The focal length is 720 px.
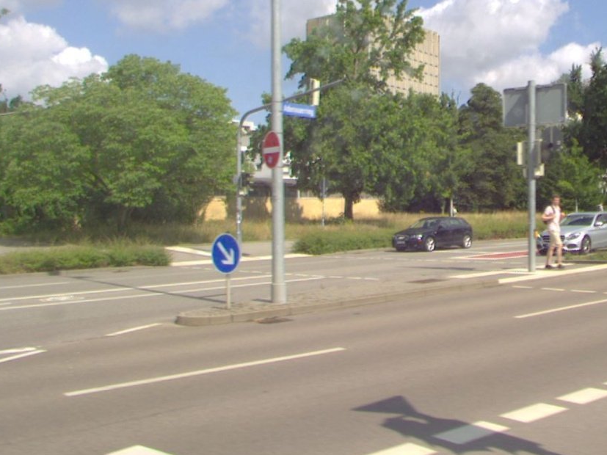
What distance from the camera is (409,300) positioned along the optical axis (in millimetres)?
12556

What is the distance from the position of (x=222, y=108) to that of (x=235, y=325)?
23115mm

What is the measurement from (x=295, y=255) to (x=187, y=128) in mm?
6953

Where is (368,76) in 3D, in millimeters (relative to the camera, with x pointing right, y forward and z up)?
(4363, 47085, 9536)

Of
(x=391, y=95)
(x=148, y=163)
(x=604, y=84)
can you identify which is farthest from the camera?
(x=604, y=84)

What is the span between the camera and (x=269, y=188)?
53.6 meters

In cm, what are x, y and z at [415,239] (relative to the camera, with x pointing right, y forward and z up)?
(461, 2911, -48)

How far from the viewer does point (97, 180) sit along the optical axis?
34625 millimetres

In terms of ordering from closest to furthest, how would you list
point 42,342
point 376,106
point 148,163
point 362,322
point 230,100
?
point 42,342 < point 362,322 < point 148,163 < point 230,100 < point 376,106

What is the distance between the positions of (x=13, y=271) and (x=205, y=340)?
1532 cm

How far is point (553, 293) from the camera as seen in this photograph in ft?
41.8

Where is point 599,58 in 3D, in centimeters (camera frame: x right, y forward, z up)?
(3168, 7328, 1748)

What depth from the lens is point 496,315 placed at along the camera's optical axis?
34.1 ft

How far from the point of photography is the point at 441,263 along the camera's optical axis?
22.4 m

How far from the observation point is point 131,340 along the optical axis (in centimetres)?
941

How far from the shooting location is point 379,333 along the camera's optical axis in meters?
9.06

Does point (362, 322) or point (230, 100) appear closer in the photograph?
point (362, 322)

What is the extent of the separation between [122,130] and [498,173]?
3528 centimetres

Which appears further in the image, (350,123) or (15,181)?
(350,123)

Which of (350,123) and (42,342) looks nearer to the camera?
(42,342)

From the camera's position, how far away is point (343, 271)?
20.4m

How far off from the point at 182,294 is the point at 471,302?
20.4 feet

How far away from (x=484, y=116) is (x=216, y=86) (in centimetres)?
3188
